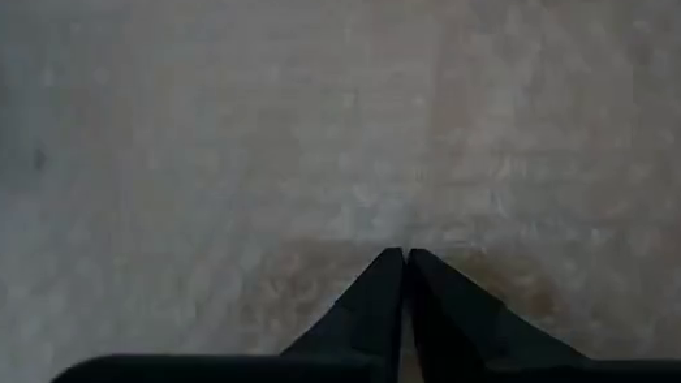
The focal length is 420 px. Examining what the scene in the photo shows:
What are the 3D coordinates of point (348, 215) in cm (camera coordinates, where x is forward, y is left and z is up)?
(10.2, -0.2, -0.6)

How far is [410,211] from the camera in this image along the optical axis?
10.0 cm

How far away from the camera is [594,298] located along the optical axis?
0.316 feet

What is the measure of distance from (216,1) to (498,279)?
0.10m

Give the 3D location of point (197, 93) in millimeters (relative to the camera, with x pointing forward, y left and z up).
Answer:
(108, 36, 25)

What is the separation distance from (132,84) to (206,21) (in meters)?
0.03

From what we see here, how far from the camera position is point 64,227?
0.368 ft

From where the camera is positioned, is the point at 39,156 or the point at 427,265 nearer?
the point at 427,265

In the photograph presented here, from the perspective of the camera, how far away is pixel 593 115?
9.7 centimetres

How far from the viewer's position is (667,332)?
3.71 inches

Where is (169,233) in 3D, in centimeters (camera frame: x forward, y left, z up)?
(10.8, 4.3, -1.1)

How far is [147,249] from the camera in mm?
108

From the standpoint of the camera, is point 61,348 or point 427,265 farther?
point 61,348

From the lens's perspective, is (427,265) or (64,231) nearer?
(427,265)

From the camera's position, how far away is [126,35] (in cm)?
11.1

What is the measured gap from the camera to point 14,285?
0.375 feet

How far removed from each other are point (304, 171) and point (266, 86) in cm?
2.3

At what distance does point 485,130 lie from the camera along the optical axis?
99 mm

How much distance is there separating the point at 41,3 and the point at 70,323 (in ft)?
0.28

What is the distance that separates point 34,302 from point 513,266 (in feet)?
0.40

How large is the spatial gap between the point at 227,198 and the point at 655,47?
0.357 ft
